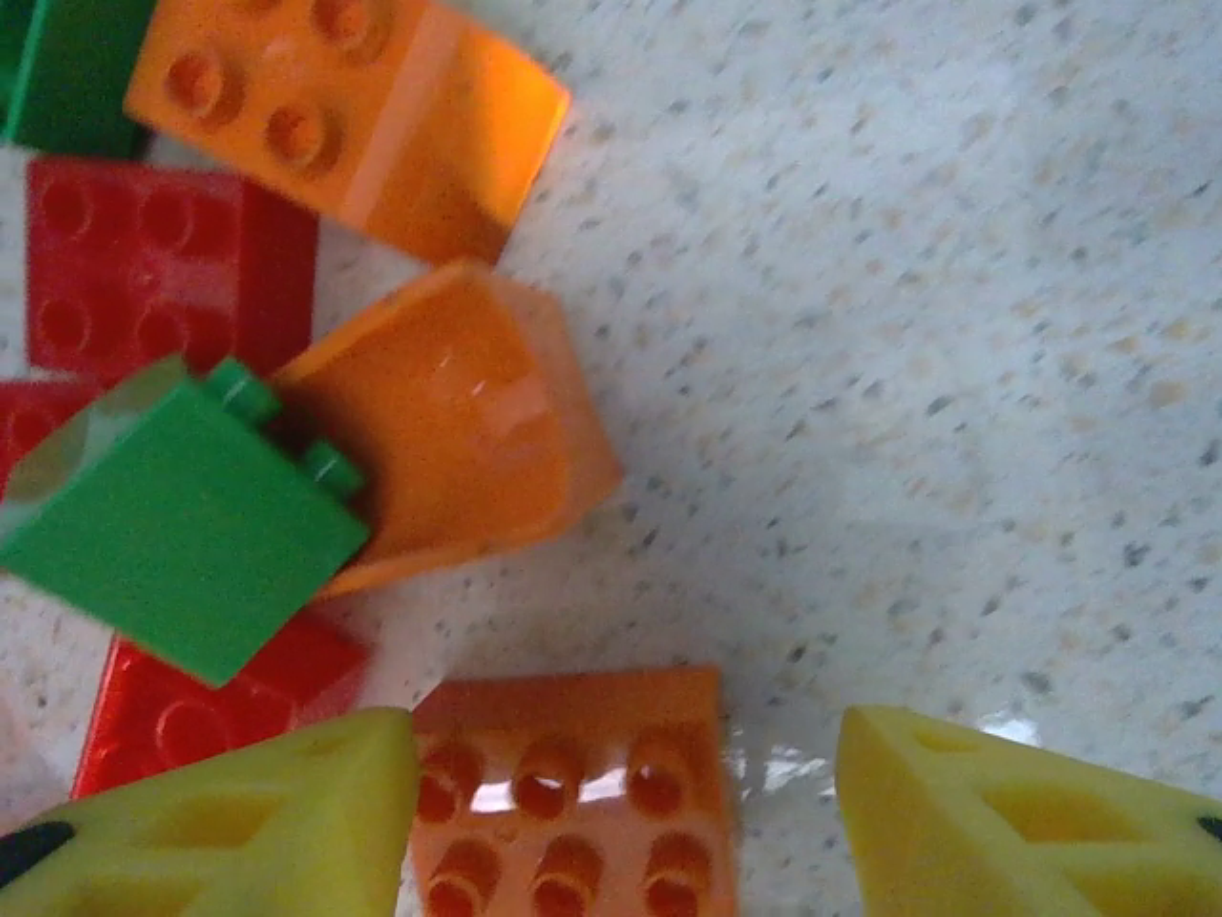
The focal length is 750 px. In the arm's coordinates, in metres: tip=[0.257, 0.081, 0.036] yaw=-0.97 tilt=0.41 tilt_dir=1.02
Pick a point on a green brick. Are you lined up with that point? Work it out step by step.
Green brick: at (172, 516)
Where the gripper would land: (639, 704)
Error right in the image ≈ -0.053 m
Error up in the image ≈ 0.029 m
Image right, in the arm's axes = (cos(yaw), sin(yaw)) = (cos(-0.97), sin(-0.97)) = (0.565, -0.825)
Image up, in the arm's axes = (-sin(yaw), cos(yaw)) = (0.825, 0.565)
Move = error right × image right + error up × image up = -0.053 × (0.565, -0.825) + 0.029 × (0.825, 0.565) = (-0.006, 0.060) m
New position = tip + move = (0.257, 0.081) + (-0.006, 0.060) = (0.251, 0.141) m
Distance to move = √((-0.006)² + 0.060²) = 0.060 m
Lined up (within 0.02 m)? 0.060 ≥ 0.02, so no
